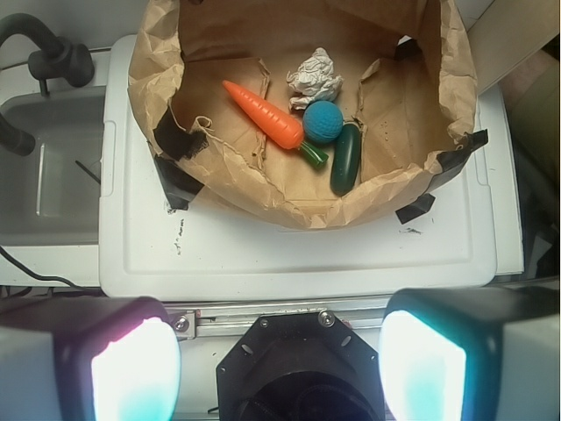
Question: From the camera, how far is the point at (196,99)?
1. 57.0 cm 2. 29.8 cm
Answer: 2

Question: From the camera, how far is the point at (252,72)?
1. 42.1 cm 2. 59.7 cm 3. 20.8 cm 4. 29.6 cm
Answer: 4

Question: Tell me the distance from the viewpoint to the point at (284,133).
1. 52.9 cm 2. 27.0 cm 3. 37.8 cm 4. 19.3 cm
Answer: 2

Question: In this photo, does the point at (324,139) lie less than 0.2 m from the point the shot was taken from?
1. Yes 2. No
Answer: 2

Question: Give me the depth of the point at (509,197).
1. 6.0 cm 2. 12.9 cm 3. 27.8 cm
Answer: 3

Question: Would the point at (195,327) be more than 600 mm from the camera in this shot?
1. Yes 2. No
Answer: 2

